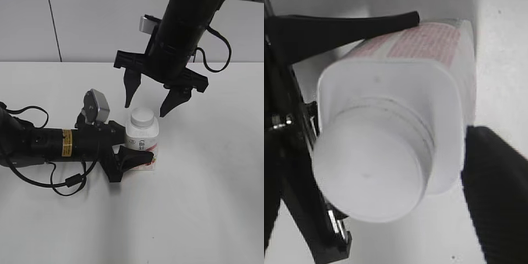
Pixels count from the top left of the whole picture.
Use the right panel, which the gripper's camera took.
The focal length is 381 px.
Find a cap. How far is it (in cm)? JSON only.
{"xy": [371, 172], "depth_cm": 11.4}
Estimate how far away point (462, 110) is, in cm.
13.4
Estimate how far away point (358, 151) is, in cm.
11.4
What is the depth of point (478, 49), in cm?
21.8
